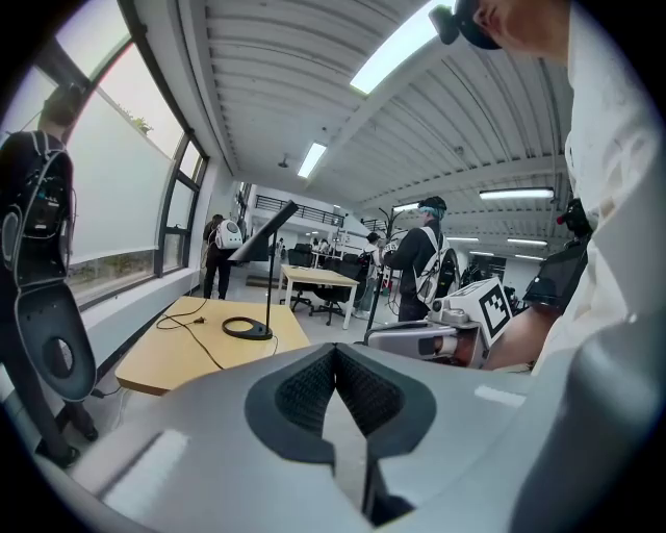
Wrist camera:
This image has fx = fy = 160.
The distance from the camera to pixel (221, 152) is 2.23 m.
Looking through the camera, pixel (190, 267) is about 2.38 m away.
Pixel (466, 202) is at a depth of 2.84 m.
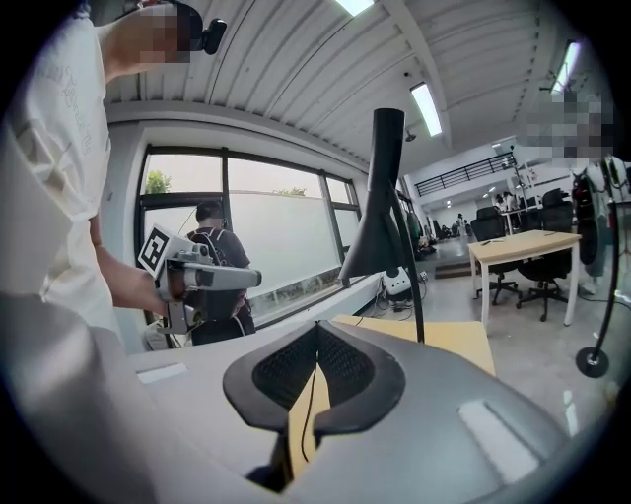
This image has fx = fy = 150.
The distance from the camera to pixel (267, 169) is 1.96 m.
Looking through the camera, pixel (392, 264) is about 0.21 m away.
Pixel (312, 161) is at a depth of 2.30 m.
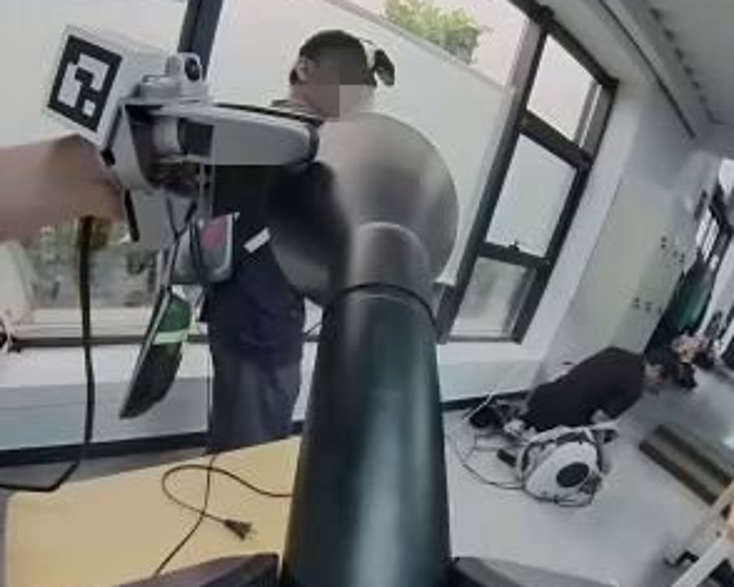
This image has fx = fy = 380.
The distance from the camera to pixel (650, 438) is 2.58 m.
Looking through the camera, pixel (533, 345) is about 2.85 m away.
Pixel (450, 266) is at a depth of 2.42 m.
